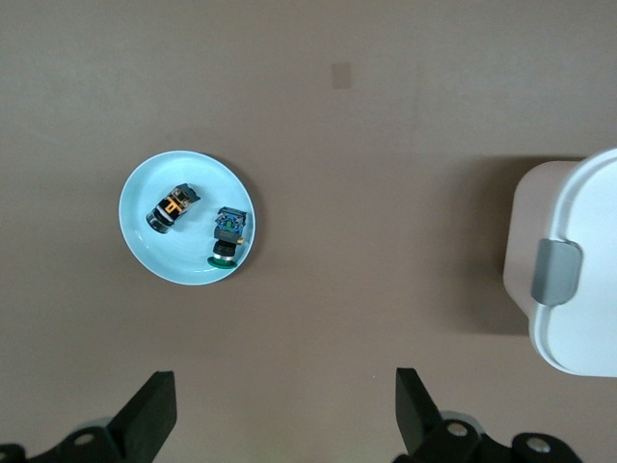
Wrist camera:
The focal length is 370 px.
Relative to where the gripper currently aims, the light blue plate at (176, 255) lies 181 mm to the left and 3 mm up.
Along where the gripper points, the separation between its tips and the light blue plate at (176, 255) is 365 mm.
